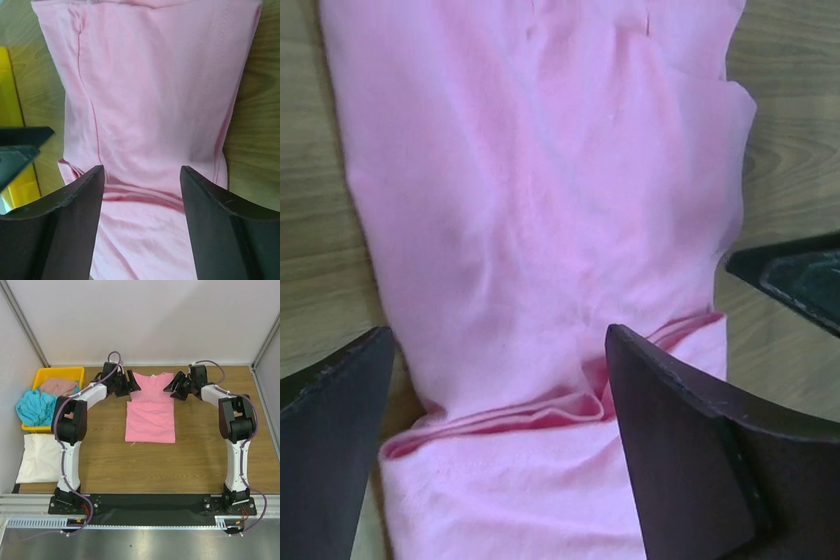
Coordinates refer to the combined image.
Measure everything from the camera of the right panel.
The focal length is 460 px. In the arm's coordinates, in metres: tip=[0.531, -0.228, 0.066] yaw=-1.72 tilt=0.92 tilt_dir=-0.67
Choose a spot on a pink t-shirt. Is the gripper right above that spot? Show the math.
Pink t-shirt: pixel (534, 210)
Where the gripper would land: (447, 313)
Offset right in the picture ≈ 0.046 m
Offset up in the picture ≈ 0.040 m
Picture right, in the arm's axes = (cos(yaw), sin(yaw)) = (cos(-1.72), sin(-1.72)) = (-0.149, -0.989)
Picture up, in the arm's axes = (-sin(yaw), cos(yaw)) = (0.989, -0.149)
Move = offset right * picture right + offset up * picture up = 0.046 * (-0.149, -0.989) + 0.040 * (0.989, -0.149) = (0.033, -0.051) m
New position = tip + move = (0.531, -0.228) + (0.033, -0.051) = (0.564, -0.279) m
Distance to move = sqrt(0.033^2 + (-0.051)^2) = 0.061 m
Lined up (within 0.02 m)? 0.061 >= 0.02, so no
